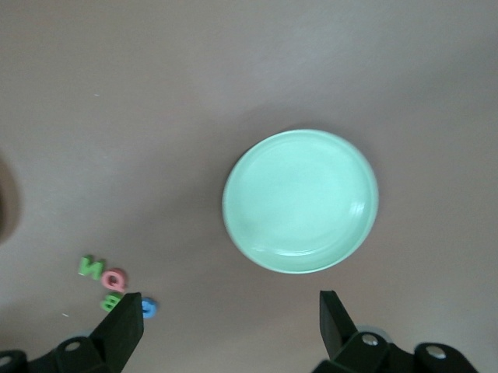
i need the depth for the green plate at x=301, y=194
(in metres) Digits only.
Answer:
0.412
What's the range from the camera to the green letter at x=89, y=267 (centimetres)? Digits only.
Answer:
45.2
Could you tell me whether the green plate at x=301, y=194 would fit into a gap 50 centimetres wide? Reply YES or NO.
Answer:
YES
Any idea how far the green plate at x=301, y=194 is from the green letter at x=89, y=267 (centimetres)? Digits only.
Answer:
33.6
